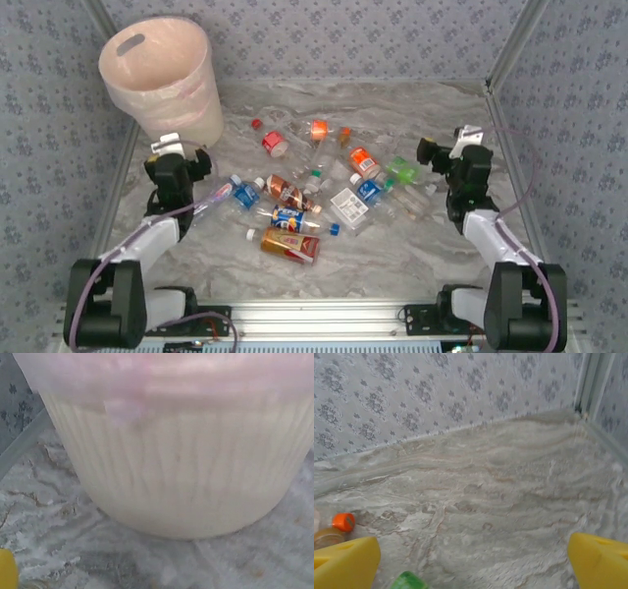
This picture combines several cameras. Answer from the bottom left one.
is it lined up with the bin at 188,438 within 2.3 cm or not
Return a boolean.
true

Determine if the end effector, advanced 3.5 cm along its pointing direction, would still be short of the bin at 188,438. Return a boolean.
true

